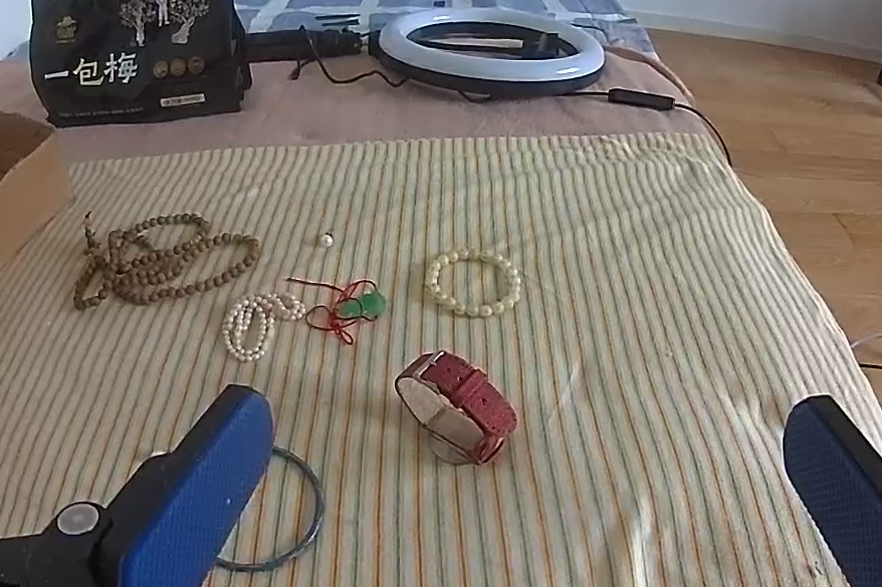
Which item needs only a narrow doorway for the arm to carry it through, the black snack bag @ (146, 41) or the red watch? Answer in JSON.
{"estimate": "the red watch"}
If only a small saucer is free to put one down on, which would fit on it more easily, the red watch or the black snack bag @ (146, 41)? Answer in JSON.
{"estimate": "the red watch"}
